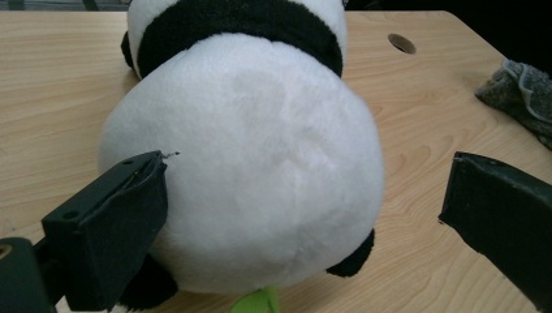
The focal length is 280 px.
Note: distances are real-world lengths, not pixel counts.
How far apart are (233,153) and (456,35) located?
0.585 metres

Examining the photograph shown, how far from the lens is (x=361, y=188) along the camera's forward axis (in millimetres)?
116

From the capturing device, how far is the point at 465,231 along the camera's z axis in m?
0.077

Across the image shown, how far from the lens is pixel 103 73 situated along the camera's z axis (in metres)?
0.229

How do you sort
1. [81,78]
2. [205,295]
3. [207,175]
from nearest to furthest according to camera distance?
[207,175]
[205,295]
[81,78]

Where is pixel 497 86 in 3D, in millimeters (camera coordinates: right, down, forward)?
(294, -93, 371)

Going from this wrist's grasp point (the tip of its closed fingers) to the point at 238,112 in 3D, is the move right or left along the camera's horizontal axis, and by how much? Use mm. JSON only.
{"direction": "left", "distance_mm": 23}

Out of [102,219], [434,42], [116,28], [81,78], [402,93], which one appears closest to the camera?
[102,219]

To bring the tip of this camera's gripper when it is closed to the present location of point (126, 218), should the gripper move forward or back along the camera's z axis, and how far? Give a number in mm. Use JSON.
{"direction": "back", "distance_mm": 45}

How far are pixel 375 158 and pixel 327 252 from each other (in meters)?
0.045

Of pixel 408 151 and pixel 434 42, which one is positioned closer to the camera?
pixel 408 151

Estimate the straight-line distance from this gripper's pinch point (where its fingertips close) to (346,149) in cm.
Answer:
1.9

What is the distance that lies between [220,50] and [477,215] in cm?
10.0

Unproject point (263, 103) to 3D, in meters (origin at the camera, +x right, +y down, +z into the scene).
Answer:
(-0.005, -0.020, 0.105)

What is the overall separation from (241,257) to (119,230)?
0.176 ft

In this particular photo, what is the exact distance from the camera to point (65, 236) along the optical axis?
0.053 meters

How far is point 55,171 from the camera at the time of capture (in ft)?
0.573

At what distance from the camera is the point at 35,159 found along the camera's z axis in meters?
0.175

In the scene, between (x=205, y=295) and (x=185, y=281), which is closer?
(x=185, y=281)

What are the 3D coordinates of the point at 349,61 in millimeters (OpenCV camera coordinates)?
(92, -118, 353)

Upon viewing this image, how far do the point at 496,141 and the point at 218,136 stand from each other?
0.391 metres

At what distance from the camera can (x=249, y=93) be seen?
10.4cm

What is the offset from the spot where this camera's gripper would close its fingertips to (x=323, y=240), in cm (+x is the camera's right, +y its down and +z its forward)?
(0.9, 3.2, 0.2)

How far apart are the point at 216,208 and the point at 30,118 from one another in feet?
0.572

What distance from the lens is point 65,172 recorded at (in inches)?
6.94

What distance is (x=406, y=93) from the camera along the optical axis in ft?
1.158

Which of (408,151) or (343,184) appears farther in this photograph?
(408,151)
